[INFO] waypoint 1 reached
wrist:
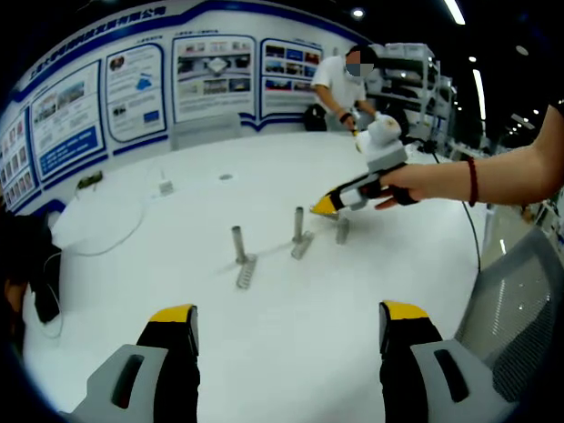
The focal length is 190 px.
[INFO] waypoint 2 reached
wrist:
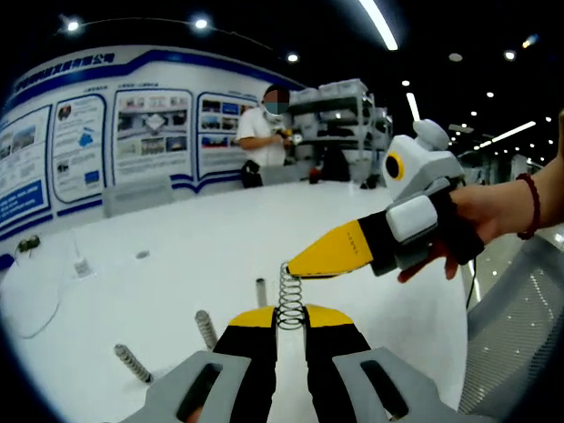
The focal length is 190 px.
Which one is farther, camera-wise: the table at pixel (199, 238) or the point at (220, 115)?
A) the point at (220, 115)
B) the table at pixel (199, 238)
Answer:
A
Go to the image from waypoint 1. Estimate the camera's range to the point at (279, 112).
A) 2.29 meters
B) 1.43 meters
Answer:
A
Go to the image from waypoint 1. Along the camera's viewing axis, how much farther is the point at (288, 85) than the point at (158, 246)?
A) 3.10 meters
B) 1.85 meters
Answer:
B
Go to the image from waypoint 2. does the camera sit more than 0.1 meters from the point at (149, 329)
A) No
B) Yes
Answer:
B
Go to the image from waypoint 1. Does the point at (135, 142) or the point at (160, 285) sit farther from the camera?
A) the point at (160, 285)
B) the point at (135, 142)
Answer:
B
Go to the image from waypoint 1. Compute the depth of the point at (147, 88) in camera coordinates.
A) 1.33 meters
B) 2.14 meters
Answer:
A
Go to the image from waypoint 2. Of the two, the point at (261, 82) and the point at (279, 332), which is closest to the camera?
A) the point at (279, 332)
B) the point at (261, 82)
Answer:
A
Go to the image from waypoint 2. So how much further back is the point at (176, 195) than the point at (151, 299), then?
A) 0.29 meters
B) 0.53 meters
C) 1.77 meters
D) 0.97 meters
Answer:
C
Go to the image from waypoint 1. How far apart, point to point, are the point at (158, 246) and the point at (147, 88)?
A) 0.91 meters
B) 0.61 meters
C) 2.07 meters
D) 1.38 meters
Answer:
C
